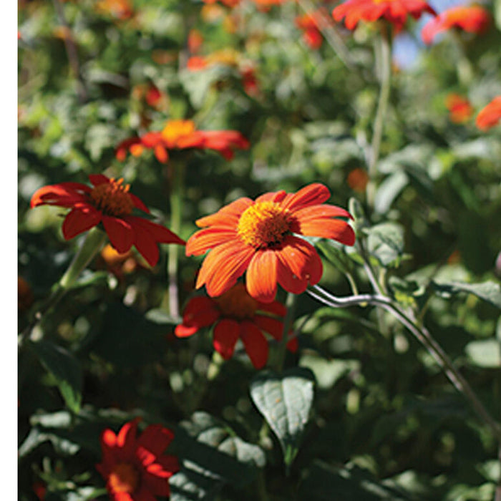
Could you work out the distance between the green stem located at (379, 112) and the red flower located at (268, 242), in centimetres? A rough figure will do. 20
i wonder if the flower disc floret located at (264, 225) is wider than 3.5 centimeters No.
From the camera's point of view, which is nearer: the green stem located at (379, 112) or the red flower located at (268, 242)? red flower
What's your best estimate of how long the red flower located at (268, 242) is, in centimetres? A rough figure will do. 7
